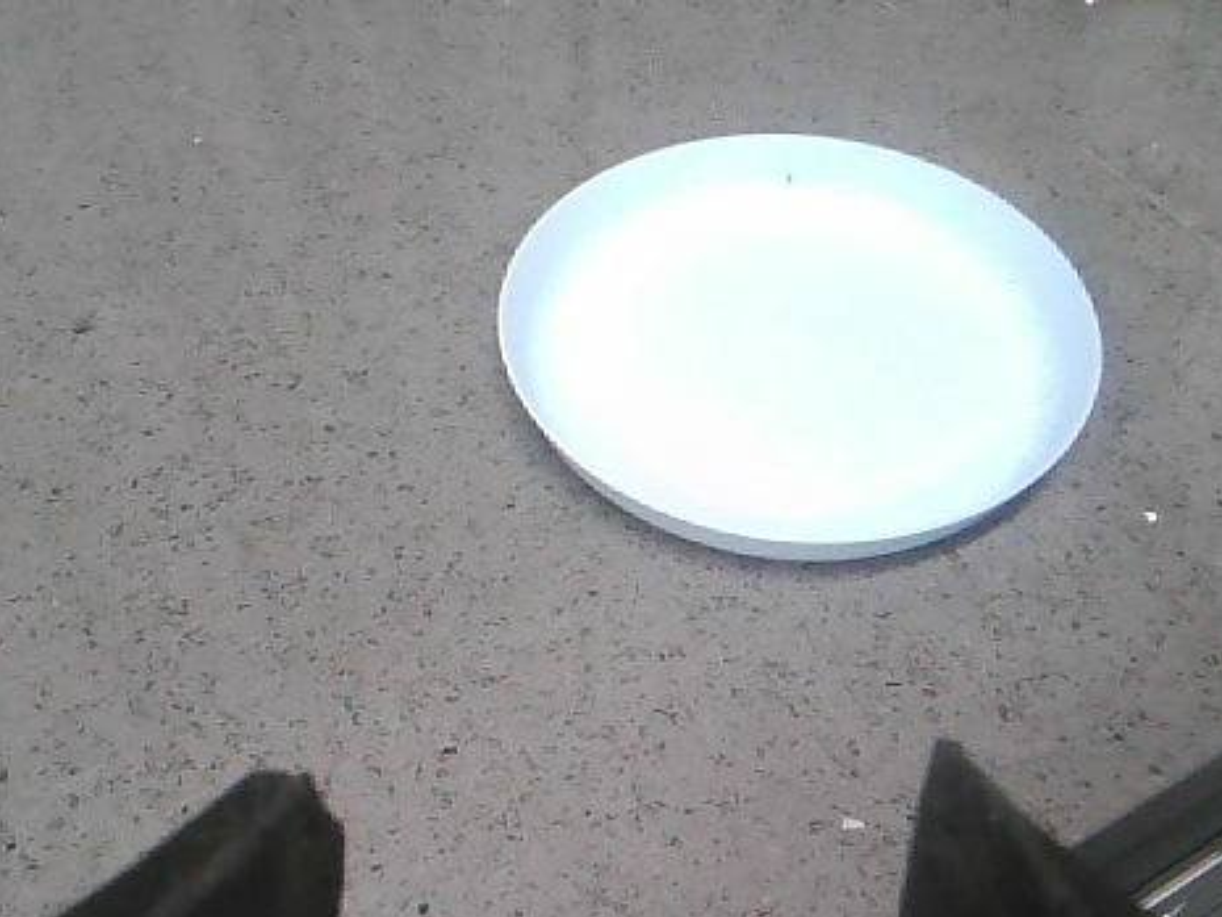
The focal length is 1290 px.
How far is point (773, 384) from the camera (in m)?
0.39
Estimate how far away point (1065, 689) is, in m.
0.33
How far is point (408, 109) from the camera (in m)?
0.48
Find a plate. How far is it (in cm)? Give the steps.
Position in the image: (800, 348)
Endpoints: (503, 346), (1099, 346)
Size in pixels = 1099 − 503 = 596 px
Physical size ≈ 17.7 cm
Distance = focal length × physical size ÷ size in pixels = 1290 × 17.7 ÷ 596 = 38.3 cm
